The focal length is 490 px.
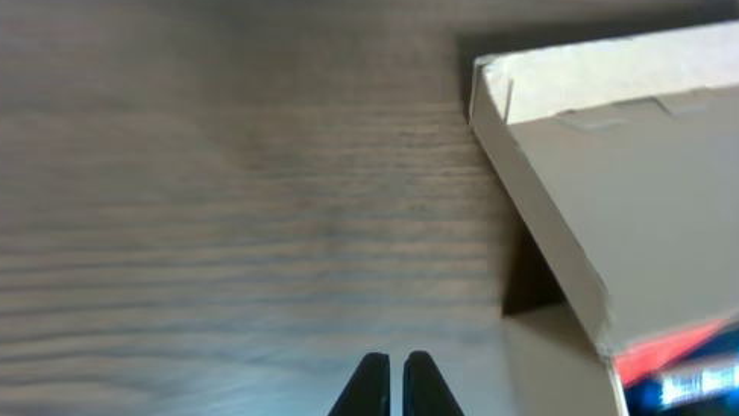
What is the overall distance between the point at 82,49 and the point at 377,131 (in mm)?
150

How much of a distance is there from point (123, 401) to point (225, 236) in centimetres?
9.2

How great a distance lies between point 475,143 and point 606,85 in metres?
0.078

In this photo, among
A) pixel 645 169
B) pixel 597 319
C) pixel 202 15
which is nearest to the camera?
pixel 597 319

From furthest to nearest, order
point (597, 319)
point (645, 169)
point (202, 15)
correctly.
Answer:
point (202, 15) → point (645, 169) → point (597, 319)

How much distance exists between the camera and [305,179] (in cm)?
26.0

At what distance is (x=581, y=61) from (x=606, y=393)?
161 mm

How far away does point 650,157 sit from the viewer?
24.0cm

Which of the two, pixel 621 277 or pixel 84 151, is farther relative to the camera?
pixel 84 151

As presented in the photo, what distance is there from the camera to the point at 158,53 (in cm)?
25.0

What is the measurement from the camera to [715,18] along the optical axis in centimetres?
30.3

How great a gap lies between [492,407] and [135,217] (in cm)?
21.3

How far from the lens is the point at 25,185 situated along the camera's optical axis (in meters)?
0.239

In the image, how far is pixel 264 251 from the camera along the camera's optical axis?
0.255 metres

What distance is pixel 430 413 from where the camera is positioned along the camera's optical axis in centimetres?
6.8

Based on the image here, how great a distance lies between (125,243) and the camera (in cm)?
24.5

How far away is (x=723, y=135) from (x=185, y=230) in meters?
0.286

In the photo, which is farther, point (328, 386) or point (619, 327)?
point (328, 386)

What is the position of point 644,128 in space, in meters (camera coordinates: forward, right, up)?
(0.255, 0.147, 0.043)

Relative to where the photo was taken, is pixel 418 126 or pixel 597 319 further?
pixel 418 126

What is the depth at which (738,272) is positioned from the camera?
0.196 meters

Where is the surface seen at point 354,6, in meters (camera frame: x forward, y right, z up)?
(0.267, -0.008, 0.109)

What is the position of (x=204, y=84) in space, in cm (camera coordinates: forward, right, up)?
(25.3, -8.4, 6.3)
